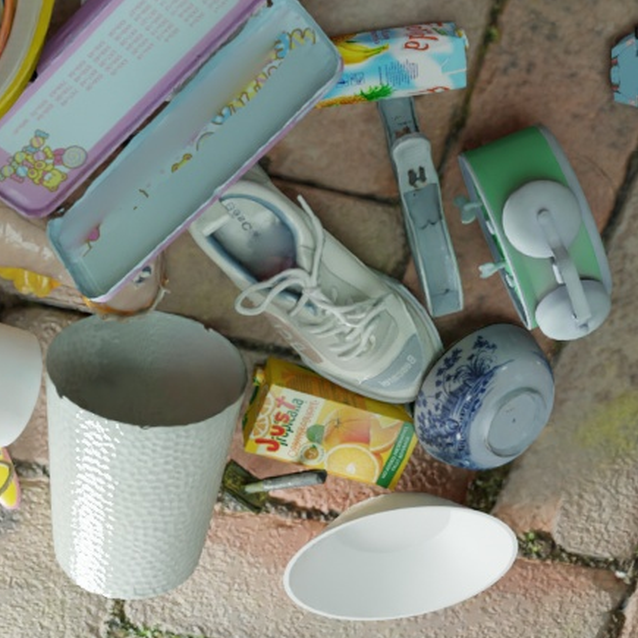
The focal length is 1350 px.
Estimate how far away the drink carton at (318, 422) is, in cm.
96.6
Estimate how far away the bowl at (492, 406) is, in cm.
94.6
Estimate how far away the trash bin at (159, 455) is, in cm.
92.0
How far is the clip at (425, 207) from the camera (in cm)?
88.9
